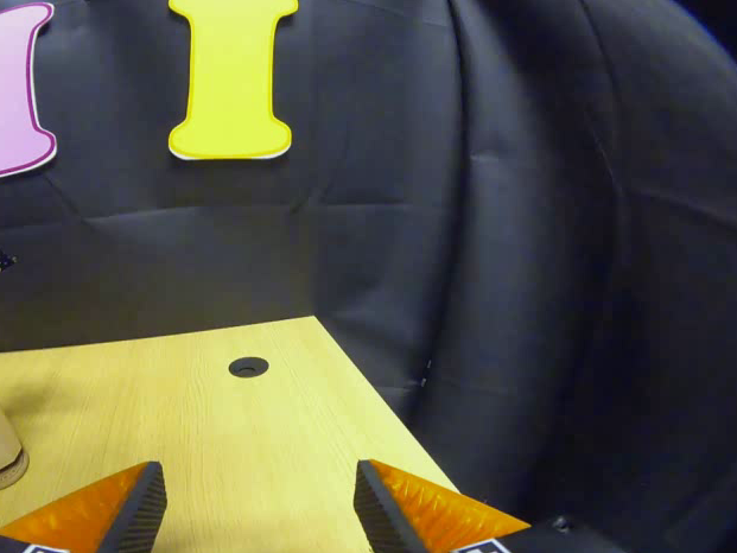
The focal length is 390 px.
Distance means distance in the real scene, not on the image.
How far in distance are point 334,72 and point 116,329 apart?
0.57m

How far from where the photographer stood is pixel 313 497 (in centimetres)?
28.2

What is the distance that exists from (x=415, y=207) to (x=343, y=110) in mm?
208

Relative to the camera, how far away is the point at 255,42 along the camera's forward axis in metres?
0.43

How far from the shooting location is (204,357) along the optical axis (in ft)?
1.66

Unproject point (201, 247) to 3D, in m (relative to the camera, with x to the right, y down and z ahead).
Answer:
(-0.245, -0.052, 0.527)

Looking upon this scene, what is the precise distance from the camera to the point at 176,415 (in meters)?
0.37

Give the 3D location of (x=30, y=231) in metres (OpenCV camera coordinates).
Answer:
(-0.464, -0.085, 0.381)

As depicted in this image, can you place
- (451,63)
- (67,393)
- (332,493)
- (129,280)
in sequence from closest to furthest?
(332,493), (67,393), (129,280), (451,63)

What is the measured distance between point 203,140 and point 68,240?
0.842 feet

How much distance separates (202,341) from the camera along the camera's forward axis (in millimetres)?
557

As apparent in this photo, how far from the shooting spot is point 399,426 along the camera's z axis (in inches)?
15.41

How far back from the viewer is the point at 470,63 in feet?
1.79

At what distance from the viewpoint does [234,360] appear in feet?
1.67

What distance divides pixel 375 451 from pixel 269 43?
59.1 centimetres

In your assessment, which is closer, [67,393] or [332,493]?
[332,493]

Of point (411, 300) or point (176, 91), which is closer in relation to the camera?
point (176, 91)

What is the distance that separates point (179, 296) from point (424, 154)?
1.547ft

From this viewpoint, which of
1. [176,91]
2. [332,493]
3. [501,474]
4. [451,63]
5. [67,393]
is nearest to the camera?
[332,493]

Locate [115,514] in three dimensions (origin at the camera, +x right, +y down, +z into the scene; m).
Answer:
(-0.069, 0.082, 0.075)

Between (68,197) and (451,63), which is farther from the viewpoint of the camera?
(451,63)

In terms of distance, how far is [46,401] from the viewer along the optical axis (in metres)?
0.34

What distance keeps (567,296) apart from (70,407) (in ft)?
2.37
